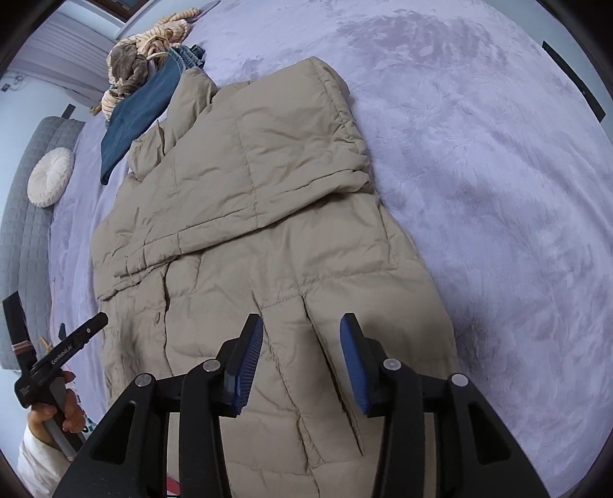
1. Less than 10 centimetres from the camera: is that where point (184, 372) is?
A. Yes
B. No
B.
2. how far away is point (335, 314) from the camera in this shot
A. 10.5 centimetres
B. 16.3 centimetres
B.
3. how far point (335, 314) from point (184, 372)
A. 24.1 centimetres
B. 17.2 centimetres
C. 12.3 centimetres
B.
